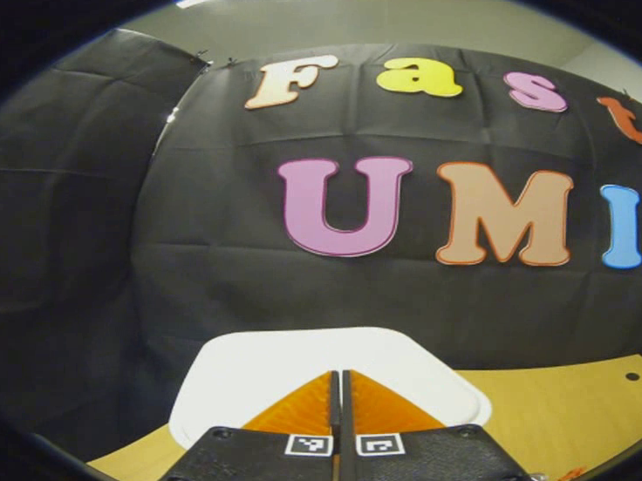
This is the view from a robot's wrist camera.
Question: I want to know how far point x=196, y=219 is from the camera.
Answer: 71.3 cm

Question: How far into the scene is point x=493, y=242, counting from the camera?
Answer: 51.8 cm

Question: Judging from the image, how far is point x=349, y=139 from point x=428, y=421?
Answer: 64.8 cm

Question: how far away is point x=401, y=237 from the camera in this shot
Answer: 59.3 cm

